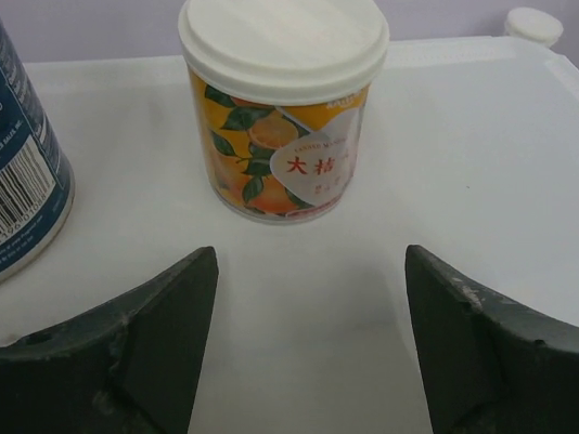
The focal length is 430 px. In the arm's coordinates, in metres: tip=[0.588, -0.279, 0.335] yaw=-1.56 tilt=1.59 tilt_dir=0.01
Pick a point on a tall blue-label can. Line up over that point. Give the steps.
Tall blue-label can: pixel (18, 187)
Going straight down, the gripper lands at: (305, 271)
Offset right in the picture ≈ -0.092 m
Offset up in the picture ≈ 0.006 m
Picture right, in the arm's axes = (cos(yaw), sin(yaw)) = (cos(-1.56), sin(-1.56)) = (0.011, -1.000)
Picture up, in the arm's axes = (-sin(yaw), cos(yaw)) = (1.000, 0.011)
Move = offset right * picture right + offset up * picture up = -0.092 * (0.011, -1.000) + 0.006 * (1.000, 0.011) = (0.005, 0.092) m
Goal = tip + move = (0.588, -0.279) + (0.005, 0.092) = (0.593, -0.187) m
Distance to move = sqrt(0.005^2 + 0.092^2) = 0.092 m
Lined up already (within 0.02 m)? 0.092 >= 0.02, so no
